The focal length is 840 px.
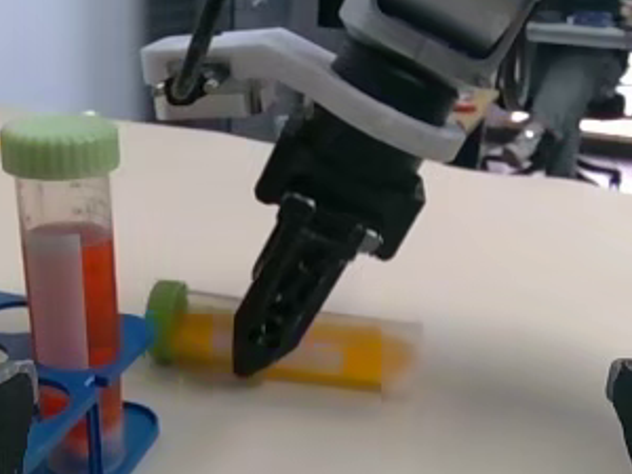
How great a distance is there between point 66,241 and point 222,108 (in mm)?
89

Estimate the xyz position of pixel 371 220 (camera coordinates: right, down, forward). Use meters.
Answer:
(0.020, -0.006, 0.312)

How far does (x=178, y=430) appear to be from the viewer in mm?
303

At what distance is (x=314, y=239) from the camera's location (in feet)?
1.000

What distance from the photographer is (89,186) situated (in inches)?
9.38

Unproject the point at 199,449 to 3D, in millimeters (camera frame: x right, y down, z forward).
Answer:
(-42, 77, 292)

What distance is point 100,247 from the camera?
0.815ft

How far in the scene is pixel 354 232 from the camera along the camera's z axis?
0.309 m

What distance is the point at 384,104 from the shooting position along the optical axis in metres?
0.292

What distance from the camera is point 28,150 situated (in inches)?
9.00

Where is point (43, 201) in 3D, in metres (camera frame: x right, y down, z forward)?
(-0.078, -0.010, 0.235)

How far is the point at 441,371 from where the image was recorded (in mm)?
365

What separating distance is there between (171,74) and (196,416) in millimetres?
127

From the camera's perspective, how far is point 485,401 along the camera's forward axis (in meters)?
0.343

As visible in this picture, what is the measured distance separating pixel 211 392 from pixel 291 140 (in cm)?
10.5
